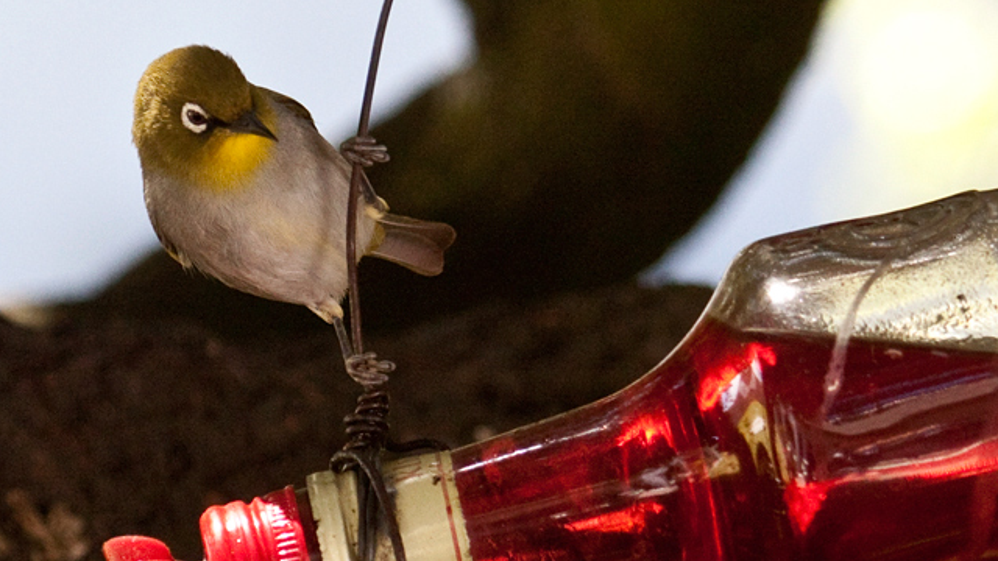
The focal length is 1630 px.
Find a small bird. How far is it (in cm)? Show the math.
Location: (261, 189)
Edges: (136, 95), (435, 273)
Apparent span = sqrt((435 - 136)**2 + (273 - 95)**2) = 348 px
True span ~ 6.4 cm
Depth = focal length * true span / apparent span = 1630 * 6.4 / 348 = 30.0 cm
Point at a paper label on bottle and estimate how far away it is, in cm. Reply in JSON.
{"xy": [418, 541], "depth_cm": 32.4}
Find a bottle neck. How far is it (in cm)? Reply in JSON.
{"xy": [540, 511], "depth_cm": 35.1}
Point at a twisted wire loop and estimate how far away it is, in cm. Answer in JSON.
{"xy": [365, 549], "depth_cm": 31.8}
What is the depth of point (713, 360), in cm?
35.9
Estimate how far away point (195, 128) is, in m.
0.290
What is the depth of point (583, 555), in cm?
35.6
